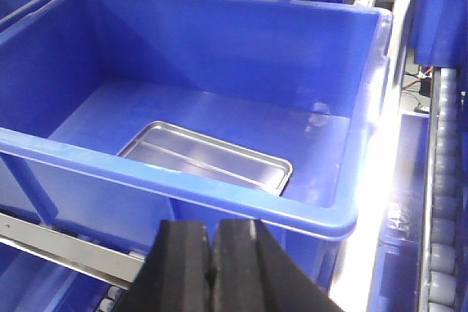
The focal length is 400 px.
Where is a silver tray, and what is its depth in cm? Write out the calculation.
Location: (204, 158)
Edge pixels: (135, 137), (289, 177)
Apparent size = √((289 − 135)² + (177 − 137)²) = 159 px
Actual size ≈ 23.6 cm
Depth = focal length × actual size ÷ apparent size = 400 × 23.6 ÷ 159 = 59.4 cm
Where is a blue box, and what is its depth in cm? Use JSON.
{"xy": [141, 179], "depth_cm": 32.1}
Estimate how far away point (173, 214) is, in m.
0.34
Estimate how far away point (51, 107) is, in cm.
62.5
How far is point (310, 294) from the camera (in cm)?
8.0
